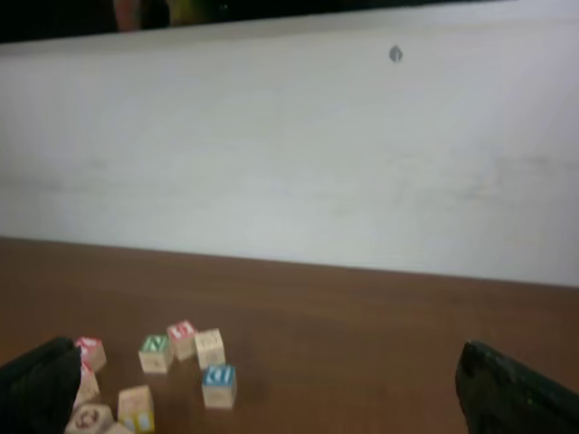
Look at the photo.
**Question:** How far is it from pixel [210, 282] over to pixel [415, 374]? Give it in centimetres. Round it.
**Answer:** 34 centimetres or so.

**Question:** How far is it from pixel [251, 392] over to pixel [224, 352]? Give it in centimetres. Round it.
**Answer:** 7 centimetres or so.

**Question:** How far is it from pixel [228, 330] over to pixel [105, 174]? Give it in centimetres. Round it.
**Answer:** 41 centimetres or so.

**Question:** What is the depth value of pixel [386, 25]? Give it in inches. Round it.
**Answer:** 21 inches or so.

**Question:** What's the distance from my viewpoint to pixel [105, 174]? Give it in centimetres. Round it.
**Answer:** Maybe 73 centimetres.

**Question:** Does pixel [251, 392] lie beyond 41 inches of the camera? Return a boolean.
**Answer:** False

